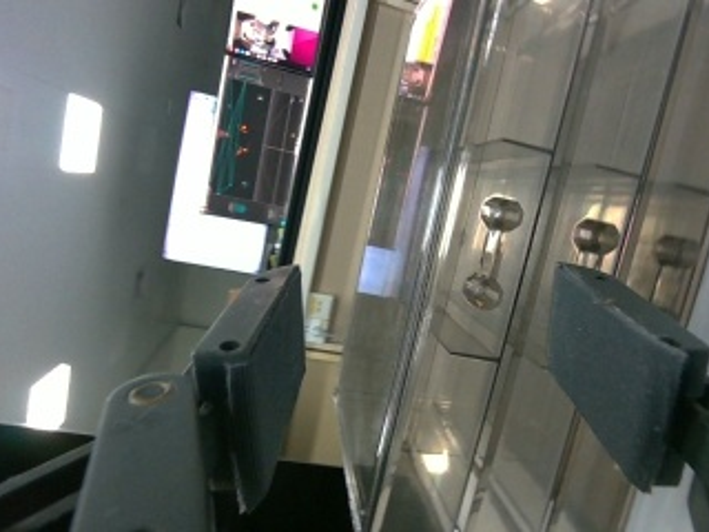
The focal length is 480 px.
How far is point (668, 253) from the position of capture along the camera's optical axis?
16.2 centimetres

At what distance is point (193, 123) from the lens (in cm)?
340.0

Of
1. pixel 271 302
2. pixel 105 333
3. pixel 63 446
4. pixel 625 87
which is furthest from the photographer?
pixel 105 333

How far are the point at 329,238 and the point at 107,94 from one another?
238.1 cm

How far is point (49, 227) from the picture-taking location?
2.74 m

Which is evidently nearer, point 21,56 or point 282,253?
point 282,253

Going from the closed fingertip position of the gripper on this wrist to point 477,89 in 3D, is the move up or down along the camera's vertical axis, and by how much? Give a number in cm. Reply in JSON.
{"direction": "up", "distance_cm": 6.3}

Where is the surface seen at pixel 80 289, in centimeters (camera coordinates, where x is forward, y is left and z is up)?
(309.1, 168.3, -14.4)

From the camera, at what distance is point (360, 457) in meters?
0.20

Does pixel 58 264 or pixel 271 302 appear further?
pixel 58 264

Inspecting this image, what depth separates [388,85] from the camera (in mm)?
1491

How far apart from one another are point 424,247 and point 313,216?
3.627 feet

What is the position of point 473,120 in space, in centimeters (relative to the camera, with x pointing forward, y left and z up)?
(15.0, -3.8, 4.6)

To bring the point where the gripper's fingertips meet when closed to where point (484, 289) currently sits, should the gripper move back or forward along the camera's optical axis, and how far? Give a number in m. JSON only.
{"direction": "forward", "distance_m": 0.048}

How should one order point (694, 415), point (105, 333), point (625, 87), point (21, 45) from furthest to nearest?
point (105, 333)
point (21, 45)
point (625, 87)
point (694, 415)

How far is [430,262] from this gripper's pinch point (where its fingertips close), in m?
0.05

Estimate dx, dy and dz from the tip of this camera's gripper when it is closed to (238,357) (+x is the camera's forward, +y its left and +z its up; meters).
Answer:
(-0.041, 0.035, -0.006)

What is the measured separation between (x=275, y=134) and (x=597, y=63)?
1.62 m

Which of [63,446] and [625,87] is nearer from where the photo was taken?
[625,87]

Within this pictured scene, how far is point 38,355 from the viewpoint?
2.81 m

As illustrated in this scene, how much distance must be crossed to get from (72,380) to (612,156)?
3594 mm

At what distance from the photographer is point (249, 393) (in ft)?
0.24

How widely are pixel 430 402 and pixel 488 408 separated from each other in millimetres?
21

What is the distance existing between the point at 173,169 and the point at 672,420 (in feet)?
12.00

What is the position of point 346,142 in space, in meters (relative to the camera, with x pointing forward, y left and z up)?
(1.491, 0.021, 0.380)

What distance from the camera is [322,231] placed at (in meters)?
1.49

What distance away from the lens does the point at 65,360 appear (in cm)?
304.9
